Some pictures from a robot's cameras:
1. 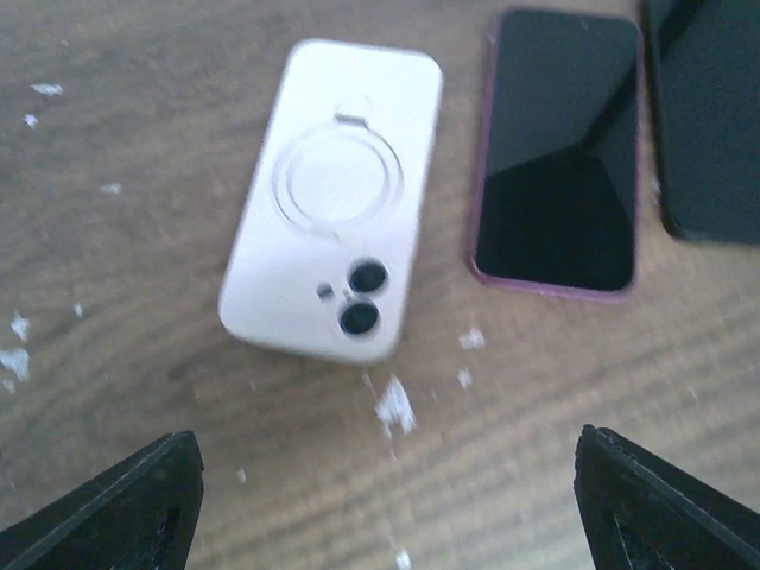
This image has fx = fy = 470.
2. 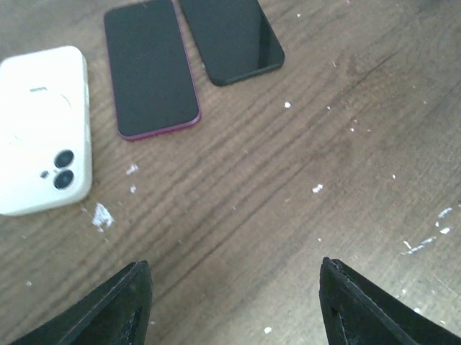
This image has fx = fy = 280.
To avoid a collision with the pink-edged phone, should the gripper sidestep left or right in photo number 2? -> right
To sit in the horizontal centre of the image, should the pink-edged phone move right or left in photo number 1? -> left
